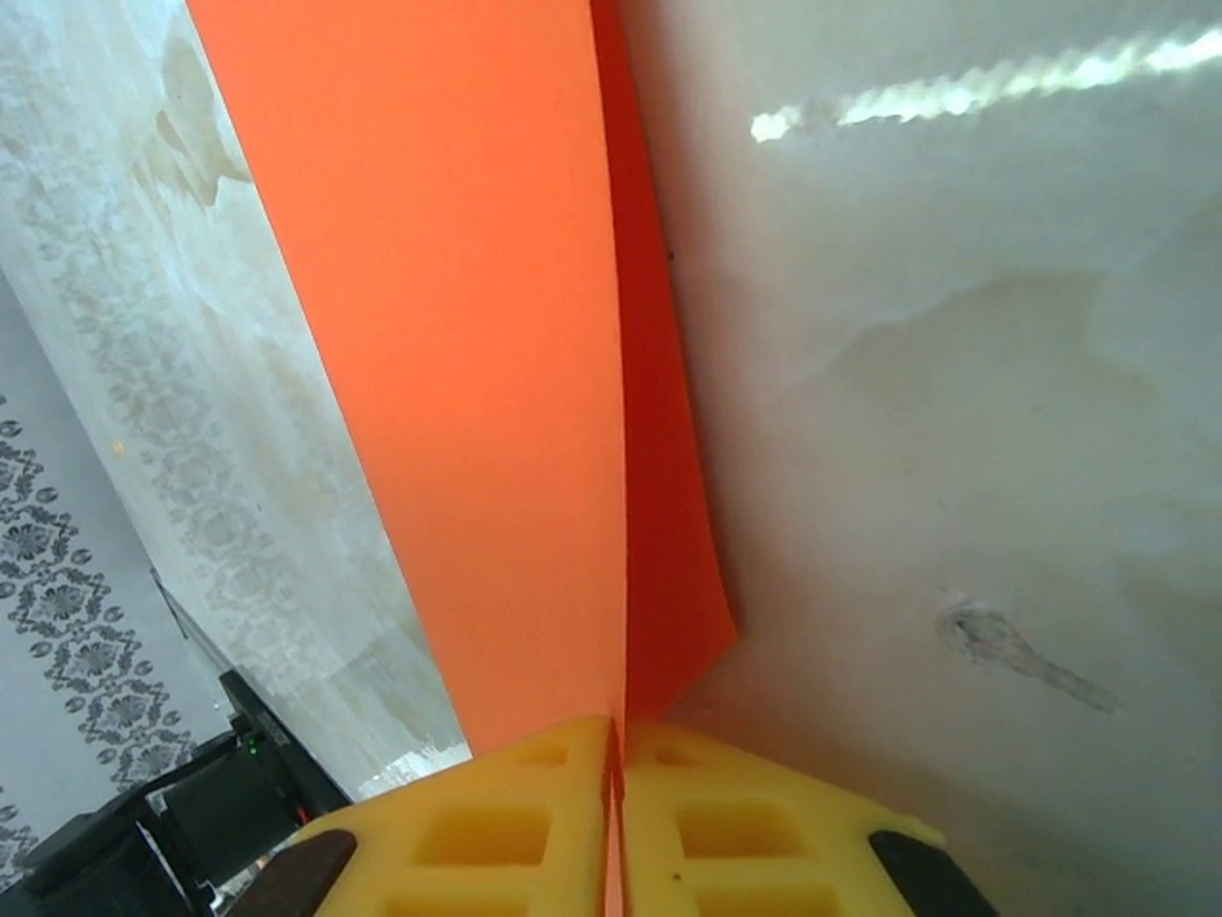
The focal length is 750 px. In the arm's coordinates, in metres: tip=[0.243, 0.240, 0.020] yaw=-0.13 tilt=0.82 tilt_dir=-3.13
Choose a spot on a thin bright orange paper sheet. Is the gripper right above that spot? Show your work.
Thin bright orange paper sheet: at (447, 157)
Spot straight below the gripper: (683, 696)
Error right in the image ≈ -0.037 m
Error up in the image ≈ 0.064 m
Image right, in the arm's axes = (cos(yaw), sin(yaw)) = (cos(-0.13), sin(-0.13)) = (0.992, -0.130)
Image up, in the arm's axes = (-sin(yaw), cos(yaw)) = (0.130, 0.992)
Move = error right × image right + error up × image up = -0.037 × (0.992, -0.130) + 0.064 × (0.130, 0.992) = (-0.028, 0.068) m
New position = tip + move = (0.243, 0.240) + (-0.028, 0.068) = (0.215, 0.308) m
Length of the move = √((-0.028)² + 0.068²) = 0.074 m
Lined up (within 0.02 m)? 0.074 ≥ 0.02, so no
